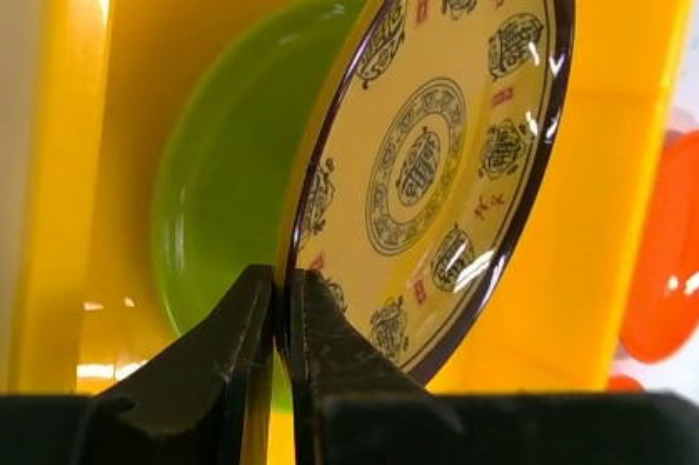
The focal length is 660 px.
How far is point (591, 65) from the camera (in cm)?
27.4
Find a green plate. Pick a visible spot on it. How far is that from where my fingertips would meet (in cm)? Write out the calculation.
Where the fingertips would meet: at (282, 280), depth ≈ 14.9 cm
Green plate: at (212, 184), depth ≈ 18.7 cm
Forward = object depth − fingertip depth = 18.7 − 14.9 = 3.8 cm
Right of the fingertips ≈ -2.1 cm
Down from the fingertips ≈ -2.3 cm
Distance = √(forward² + right² + down²) = √(3.8² + (-2.1)² + (-2.3)²) = 4.9 cm
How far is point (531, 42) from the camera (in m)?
0.208
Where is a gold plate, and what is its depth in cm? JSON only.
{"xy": [437, 134], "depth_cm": 19.8}
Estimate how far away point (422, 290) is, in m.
0.219
